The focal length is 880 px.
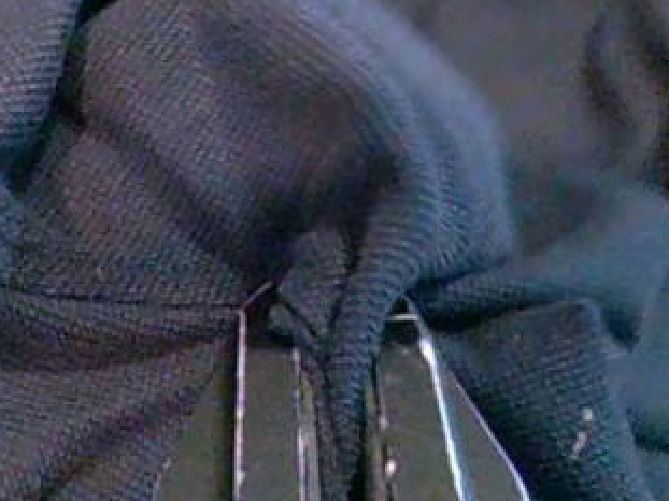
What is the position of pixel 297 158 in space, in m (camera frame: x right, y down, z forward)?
(-0.004, -0.010, 0.095)

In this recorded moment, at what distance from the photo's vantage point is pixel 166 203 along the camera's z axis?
0.327 ft

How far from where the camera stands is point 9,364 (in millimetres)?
97

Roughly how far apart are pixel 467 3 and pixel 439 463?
120mm

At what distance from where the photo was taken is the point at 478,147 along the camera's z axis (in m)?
0.10

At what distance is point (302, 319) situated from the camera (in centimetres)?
8.7

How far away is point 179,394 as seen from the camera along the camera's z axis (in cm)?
9.6

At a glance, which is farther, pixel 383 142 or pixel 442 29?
pixel 442 29

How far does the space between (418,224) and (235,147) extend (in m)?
0.02

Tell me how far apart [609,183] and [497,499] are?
87mm

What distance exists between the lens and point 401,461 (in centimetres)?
7.3

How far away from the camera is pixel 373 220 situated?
0.296 ft

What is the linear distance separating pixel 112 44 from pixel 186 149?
0.02 m

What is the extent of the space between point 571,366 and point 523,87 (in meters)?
0.08

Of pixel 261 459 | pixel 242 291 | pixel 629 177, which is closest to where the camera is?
pixel 261 459

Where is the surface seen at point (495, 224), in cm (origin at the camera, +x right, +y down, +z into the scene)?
(1.8, -0.3, 10.3)

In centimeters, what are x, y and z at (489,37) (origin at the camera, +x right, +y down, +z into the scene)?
(3.0, -4.2, 17.1)

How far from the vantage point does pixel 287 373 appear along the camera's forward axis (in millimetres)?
81

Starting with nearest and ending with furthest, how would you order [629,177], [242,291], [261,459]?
[261,459], [242,291], [629,177]

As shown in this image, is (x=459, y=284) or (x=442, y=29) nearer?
(x=459, y=284)

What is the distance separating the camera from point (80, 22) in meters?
0.10

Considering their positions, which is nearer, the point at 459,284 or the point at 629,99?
the point at 459,284

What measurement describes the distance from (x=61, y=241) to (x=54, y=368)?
14 millimetres
